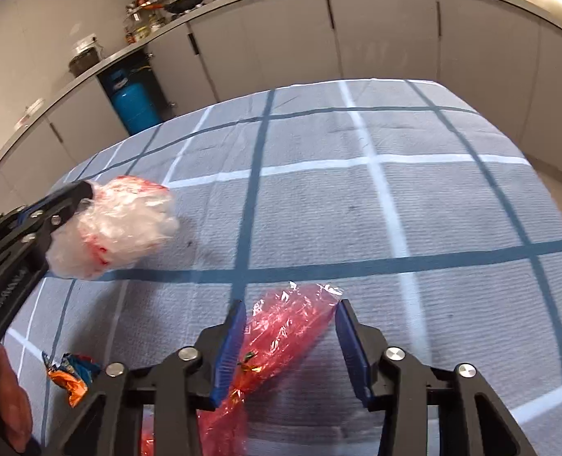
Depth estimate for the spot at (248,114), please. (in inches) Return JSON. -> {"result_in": 12.3}
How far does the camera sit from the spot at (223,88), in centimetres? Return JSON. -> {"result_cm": 133.8}
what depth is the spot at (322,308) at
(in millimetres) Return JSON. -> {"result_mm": 121}
